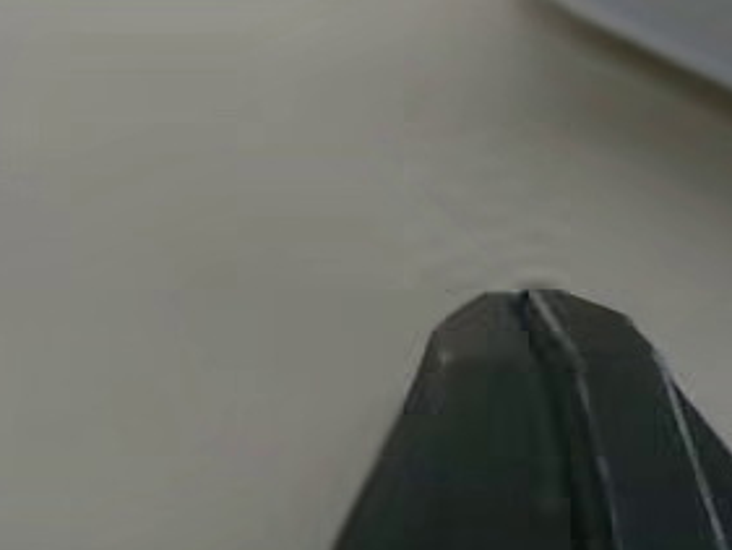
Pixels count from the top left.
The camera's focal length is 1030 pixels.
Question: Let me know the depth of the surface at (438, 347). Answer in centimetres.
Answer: 8.0cm

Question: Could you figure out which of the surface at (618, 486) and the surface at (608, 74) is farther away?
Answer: the surface at (608, 74)

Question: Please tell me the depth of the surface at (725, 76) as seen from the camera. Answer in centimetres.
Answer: 11.2cm

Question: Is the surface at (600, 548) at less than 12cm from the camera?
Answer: yes

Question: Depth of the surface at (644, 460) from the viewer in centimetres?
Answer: 6.4cm

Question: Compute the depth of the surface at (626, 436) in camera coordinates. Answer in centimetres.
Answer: 6.5cm

